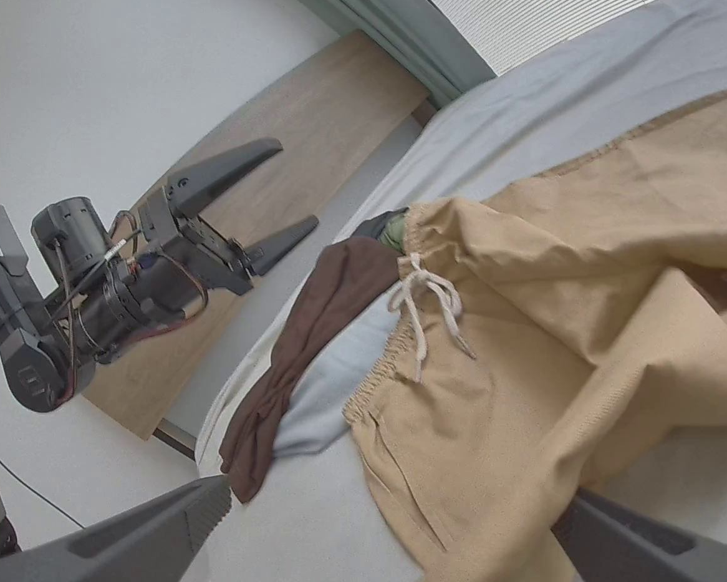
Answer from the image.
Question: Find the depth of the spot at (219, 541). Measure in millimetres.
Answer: 330 mm

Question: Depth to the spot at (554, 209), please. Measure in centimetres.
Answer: 27.8 cm

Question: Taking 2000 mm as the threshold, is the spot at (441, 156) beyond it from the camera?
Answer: Nope

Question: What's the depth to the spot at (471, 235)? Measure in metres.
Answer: 0.236 m

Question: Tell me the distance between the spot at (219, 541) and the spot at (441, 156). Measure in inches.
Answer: 32.2 in

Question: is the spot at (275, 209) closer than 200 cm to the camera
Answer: Yep

